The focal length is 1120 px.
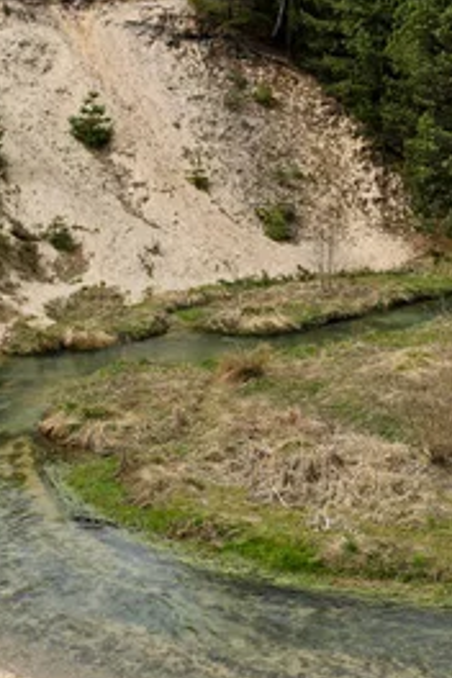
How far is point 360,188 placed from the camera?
4179cm

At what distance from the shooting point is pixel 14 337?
29355 millimetres

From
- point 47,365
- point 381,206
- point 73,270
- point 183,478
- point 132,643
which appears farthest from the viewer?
point 381,206

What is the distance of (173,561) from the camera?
16219 mm

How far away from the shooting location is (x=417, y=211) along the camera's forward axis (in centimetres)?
3932

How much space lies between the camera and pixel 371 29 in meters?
42.3

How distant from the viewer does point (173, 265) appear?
3593cm

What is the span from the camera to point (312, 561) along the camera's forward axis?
15.4 m

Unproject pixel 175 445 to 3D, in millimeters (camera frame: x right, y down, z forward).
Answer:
(-866, 1868, 19792)

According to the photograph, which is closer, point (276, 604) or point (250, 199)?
point (276, 604)

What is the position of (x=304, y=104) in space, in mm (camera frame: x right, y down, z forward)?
(3136, -9381, 44609)

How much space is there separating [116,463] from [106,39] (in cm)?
2870

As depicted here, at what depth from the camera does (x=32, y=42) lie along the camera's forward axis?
142ft

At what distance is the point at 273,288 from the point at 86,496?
17097mm

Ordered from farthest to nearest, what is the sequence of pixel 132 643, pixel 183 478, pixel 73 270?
pixel 73 270 → pixel 183 478 → pixel 132 643

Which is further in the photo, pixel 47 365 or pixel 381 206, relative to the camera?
pixel 381 206

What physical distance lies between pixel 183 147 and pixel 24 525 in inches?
1006

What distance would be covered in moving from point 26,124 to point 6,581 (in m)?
26.7

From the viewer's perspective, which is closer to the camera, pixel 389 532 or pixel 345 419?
pixel 389 532

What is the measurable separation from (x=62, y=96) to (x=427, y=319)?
18.1m

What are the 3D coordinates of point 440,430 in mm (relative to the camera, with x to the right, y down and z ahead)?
(3539, 1506, 18311)

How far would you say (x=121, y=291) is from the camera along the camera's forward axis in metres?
33.9

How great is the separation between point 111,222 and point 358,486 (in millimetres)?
21498
